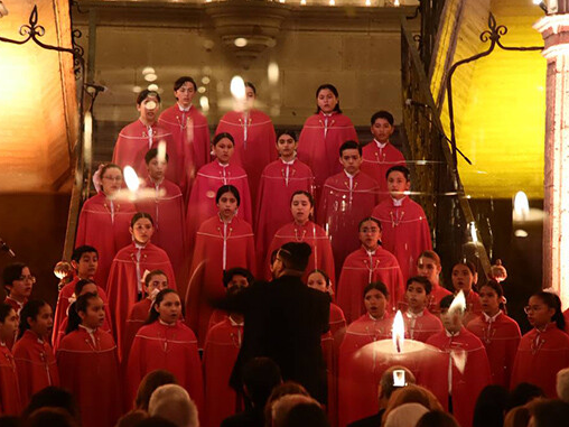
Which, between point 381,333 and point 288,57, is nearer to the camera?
point 381,333

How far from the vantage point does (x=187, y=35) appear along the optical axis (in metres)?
18.8

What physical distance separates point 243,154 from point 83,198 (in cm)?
164

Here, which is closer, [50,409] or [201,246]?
[50,409]

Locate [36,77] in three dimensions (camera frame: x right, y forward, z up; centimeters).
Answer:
(-257, 1520, 141)

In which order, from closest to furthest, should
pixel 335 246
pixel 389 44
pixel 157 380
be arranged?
1. pixel 157 380
2. pixel 335 246
3. pixel 389 44

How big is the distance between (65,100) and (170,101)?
268cm

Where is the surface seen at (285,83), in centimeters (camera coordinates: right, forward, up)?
(1, 1904, 169)

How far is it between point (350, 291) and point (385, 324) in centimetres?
133

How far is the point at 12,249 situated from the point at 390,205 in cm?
605

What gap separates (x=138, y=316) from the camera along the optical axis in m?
11.2

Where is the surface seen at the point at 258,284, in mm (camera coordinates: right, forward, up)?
(-151, 8426, -405)

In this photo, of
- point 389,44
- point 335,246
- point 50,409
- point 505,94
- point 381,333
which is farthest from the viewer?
point 389,44

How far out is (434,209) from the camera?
1453cm

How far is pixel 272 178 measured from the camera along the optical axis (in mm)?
13073

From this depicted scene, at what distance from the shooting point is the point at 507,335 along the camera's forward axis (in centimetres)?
1106

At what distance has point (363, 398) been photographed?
10.5 m

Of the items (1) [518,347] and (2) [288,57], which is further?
(2) [288,57]

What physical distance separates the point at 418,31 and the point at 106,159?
188 inches

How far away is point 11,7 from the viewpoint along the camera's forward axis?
14224mm

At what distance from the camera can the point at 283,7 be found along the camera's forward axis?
61.0 ft

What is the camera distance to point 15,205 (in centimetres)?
1719

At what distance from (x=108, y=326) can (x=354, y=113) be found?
7954 mm
